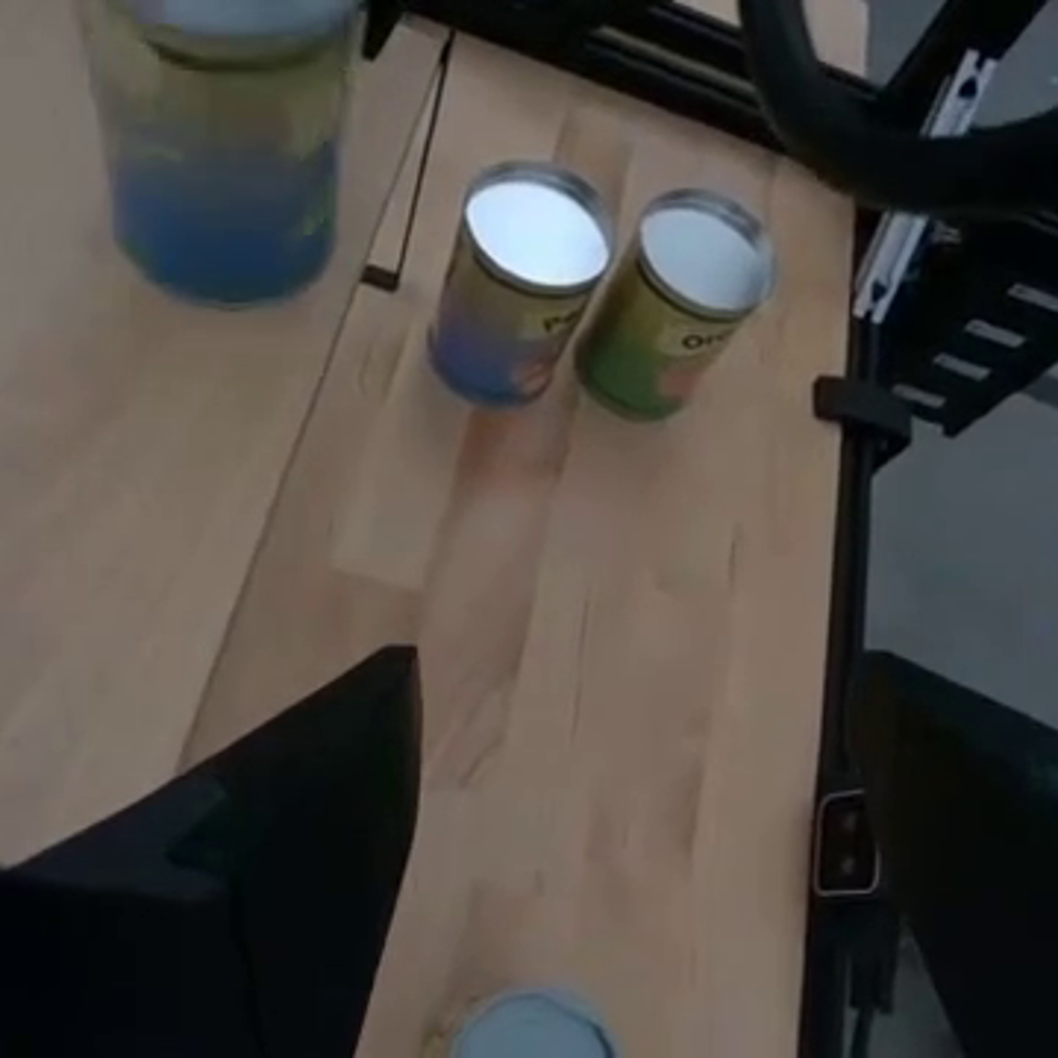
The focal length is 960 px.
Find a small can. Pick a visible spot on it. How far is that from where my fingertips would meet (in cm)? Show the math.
Where the fingertips would meet: pixel (652, 704), depth ≈ 11.0 cm
Small can: pixel (530, 265), depth ≈ 39.7 cm
Ahead = object depth - fingertip depth = 39.7 - 11.0 = 28.7 cm
Right of the fingertips ≈ -2.4 cm
Down from the fingertips ≈ -13.3 cm
Straight-line distance = √(ahead² + right² + down²) = √(28.7² + (-2.4)² + (-13.3)²) = 31.7 cm
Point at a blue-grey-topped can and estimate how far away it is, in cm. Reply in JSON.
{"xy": [216, 72], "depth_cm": 21.9}
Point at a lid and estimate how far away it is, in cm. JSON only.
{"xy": [536, 1012], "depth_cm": 32.9}
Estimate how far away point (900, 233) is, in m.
0.561
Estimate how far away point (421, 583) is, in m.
0.430
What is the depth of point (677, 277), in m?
0.418
